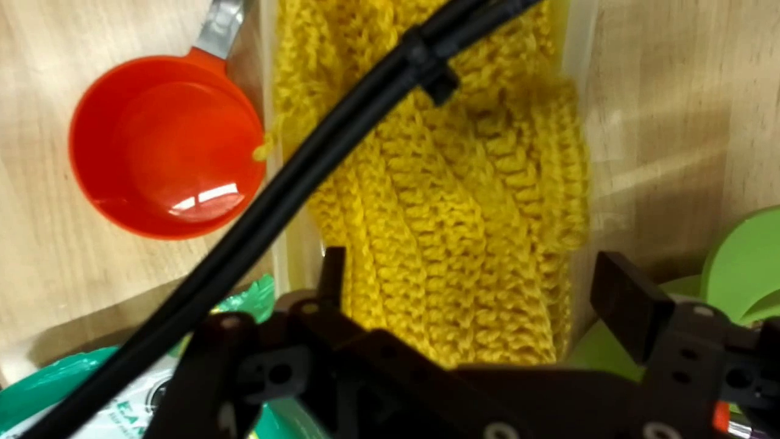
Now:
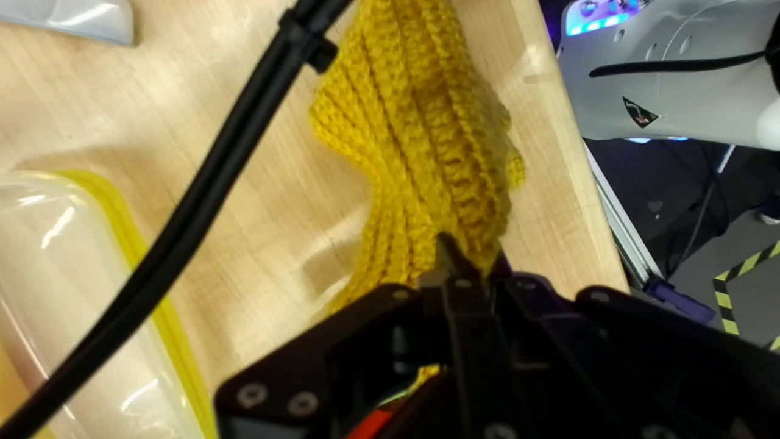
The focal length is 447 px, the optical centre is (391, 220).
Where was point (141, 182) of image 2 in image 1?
out of view
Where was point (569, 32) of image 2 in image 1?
out of view
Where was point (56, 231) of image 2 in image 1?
out of view
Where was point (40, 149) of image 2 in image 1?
out of view
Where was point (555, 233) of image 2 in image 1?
out of view
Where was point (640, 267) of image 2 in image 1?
out of view
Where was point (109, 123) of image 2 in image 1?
out of view
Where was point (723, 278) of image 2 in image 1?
out of view
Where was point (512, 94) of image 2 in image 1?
out of view
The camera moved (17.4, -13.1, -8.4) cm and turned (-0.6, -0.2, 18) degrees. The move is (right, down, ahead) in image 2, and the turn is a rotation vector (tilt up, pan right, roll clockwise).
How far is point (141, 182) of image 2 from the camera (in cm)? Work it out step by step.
Same point in image 1: out of view, so can't triangulate
Depth by eye: about 28.6 cm
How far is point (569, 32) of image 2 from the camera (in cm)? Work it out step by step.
Same point in image 1: out of view, so can't triangulate
Depth by eye: about 47.6 cm
